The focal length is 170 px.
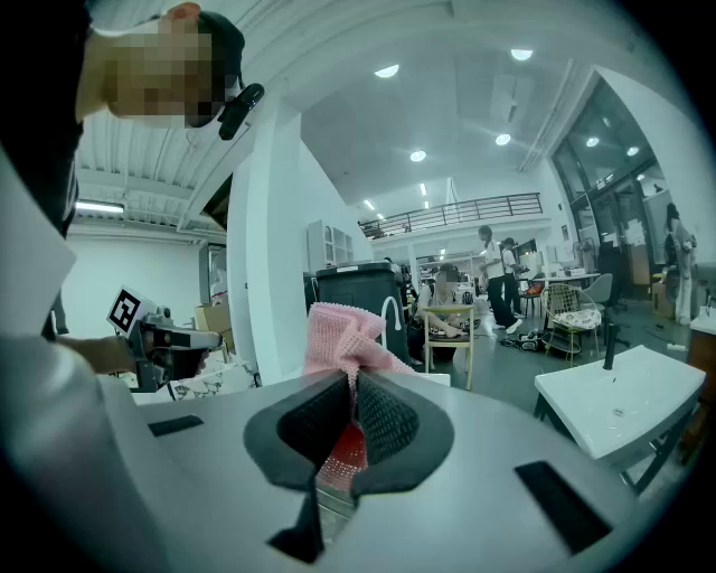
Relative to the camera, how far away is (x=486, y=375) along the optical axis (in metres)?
1.19

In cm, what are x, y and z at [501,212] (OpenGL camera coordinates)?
(447.8, 222.7, -408.4)

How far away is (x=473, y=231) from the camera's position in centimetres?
462.5

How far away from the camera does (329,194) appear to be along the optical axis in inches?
114.64

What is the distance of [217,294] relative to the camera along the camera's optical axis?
5.620 feet

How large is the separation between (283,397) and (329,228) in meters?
2.57

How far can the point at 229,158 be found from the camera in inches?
48.97

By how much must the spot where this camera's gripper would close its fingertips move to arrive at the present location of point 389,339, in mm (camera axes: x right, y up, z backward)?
(200, -287, -877)

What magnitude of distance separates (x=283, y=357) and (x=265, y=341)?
124 mm

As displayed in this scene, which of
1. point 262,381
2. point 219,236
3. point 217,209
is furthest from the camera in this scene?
point 219,236

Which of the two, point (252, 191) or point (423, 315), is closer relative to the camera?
point (252, 191)

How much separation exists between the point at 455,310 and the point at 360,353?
4.056 feet

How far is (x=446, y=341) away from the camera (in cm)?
118.1

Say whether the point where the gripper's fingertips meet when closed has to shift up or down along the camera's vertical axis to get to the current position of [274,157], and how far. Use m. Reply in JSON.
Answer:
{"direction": "up", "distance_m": 0.796}

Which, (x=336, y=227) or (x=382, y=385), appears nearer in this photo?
(x=382, y=385)

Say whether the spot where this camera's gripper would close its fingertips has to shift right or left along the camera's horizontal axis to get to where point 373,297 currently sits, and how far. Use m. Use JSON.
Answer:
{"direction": "right", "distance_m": 0.098}

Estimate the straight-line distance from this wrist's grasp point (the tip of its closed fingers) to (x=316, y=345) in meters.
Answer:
0.02

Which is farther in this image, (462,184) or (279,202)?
(462,184)

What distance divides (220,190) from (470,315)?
10.283 feet

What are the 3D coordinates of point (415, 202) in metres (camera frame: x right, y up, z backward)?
(1.961, 2.776, -5.257)

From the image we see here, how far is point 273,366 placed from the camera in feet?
2.48

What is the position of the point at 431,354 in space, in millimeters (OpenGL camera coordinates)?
(627, -605, -1316)

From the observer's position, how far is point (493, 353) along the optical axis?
1.51 metres

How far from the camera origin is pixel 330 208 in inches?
112.81

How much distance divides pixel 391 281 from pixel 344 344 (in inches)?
37.33

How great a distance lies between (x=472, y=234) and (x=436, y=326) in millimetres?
4906

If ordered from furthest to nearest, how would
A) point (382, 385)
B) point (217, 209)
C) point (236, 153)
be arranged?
1. point (217, 209)
2. point (236, 153)
3. point (382, 385)
